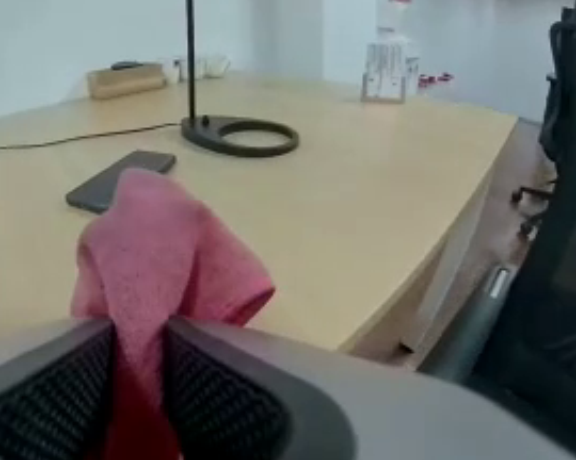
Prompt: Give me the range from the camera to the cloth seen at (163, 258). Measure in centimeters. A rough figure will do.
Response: 11 centimeters.

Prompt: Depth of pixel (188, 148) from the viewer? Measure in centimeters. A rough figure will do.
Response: 49 centimeters.

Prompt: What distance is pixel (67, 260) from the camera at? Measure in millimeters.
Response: 243 millimeters.

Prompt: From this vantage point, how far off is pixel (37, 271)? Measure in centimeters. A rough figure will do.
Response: 23 centimeters.

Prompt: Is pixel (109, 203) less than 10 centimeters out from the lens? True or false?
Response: False.

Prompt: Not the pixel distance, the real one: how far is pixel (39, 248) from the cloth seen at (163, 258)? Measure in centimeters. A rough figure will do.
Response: 24 centimeters.

